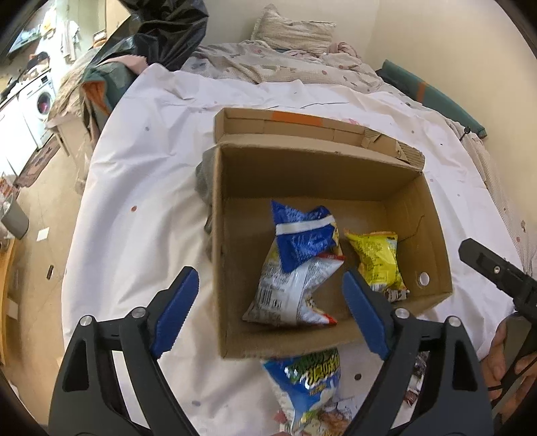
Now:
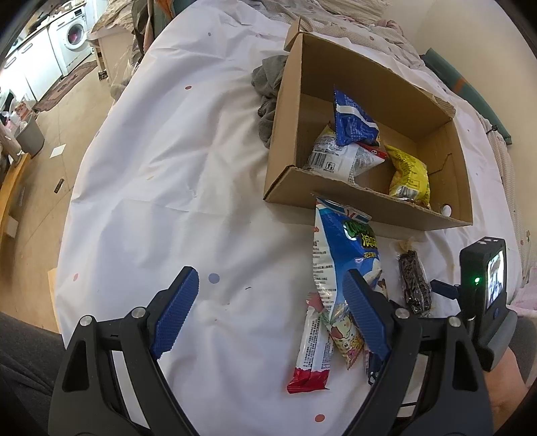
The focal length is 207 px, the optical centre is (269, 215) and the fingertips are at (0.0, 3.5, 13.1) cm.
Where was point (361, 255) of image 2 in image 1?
[307, 393]
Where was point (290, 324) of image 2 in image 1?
[266, 429]
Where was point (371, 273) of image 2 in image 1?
[318, 404]
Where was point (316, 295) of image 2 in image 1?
[282, 410]
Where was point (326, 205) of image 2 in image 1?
[270, 360]
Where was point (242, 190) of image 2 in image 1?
[201, 329]
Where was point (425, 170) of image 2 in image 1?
[393, 251]
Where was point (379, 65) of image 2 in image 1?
[320, 151]
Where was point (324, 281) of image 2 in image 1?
[283, 403]
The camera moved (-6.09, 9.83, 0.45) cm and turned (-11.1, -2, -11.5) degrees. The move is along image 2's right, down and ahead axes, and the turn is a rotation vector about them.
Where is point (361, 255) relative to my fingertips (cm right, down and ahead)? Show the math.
Match in image 1: (307, 393)
Lens distortion: too large to triangulate
Depth ~ 14.9 cm
Right of the camera ~ 7.2 cm
Down from the camera ~ 3.2 cm
Offset = (right, down, depth) - fingertips = (7.2, 3.2, 14.9) - (0.0, 3.5, 13.1) = (7.2, -0.3, 1.8) cm
Would closing now pinch that exact spot? no
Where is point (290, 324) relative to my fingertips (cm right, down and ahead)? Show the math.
Match in image 1: (266, 429)
Lens distortion: too large to triangulate
Depth ~ 17.5 cm
Right of the camera ~ 2.0 cm
Down from the camera ~ 10.3 cm
Offset = (right, down, depth) - fingertips = (2.0, 10.3, 17.5) - (0.0, 3.5, 13.1) = (2.0, 6.8, 4.4) cm
Would closing now pinch that exact spot? no
